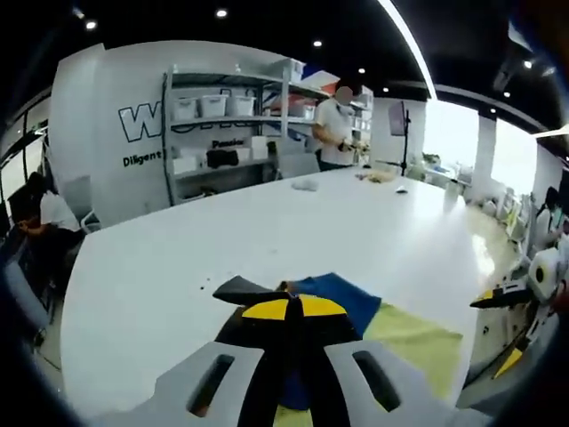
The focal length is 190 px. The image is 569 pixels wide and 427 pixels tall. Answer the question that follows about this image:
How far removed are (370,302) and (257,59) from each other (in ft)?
10.886

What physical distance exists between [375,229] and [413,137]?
5409 millimetres

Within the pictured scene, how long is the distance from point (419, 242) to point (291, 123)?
10.357ft

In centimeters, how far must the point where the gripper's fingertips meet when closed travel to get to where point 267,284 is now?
31.2

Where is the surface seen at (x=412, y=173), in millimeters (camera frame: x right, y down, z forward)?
(2122, -680, 2697)

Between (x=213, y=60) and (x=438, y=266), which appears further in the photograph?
(x=213, y=60)

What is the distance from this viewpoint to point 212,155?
1.907 m

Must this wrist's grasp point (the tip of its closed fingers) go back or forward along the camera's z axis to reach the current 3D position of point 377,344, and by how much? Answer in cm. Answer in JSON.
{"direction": "back", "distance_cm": 7.3}

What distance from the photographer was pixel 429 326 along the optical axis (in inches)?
10.19

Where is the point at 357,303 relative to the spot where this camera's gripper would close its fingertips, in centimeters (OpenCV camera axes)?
(14.8, 13.9, 22.2)

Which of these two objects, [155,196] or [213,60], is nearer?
[213,60]

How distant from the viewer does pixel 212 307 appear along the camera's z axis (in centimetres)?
33.5

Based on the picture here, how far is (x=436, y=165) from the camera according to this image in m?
2.775

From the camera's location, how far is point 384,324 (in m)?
0.294

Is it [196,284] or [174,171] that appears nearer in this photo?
[196,284]

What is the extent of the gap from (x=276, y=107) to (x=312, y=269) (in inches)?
111.87

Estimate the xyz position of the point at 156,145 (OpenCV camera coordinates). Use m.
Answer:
(-1.667, -0.853, 1.828)

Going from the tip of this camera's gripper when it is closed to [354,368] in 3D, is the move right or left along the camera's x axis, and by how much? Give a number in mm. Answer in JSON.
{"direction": "right", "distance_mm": 24}

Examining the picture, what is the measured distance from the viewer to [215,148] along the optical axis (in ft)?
8.044

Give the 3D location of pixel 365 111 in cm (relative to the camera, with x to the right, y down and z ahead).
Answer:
(204.5, -269.8, 418.5)

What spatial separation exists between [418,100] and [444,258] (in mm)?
5819

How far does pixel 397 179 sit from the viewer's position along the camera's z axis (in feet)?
4.825

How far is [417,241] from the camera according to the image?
0.567m

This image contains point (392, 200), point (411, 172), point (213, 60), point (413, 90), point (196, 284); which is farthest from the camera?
point (413, 90)

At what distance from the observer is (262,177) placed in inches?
119.21

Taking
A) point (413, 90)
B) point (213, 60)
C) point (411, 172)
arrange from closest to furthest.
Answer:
point (213, 60), point (411, 172), point (413, 90)

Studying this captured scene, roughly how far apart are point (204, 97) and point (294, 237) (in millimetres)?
1832
